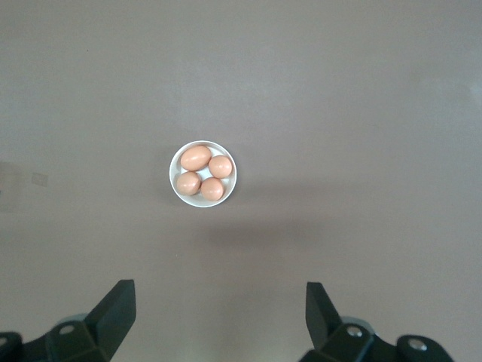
The brown egg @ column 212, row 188 or the bowl @ column 196, row 200: which is more compact in the real world?
=> brown egg
To move the brown egg @ column 212, row 188 onto the spot where the bowl @ column 196, row 200 is, which way and how far in camera left/right, up/down and forward/back? Answer in centimetres.
=> left: 2.9, down: 2.2 and forward: 1.4
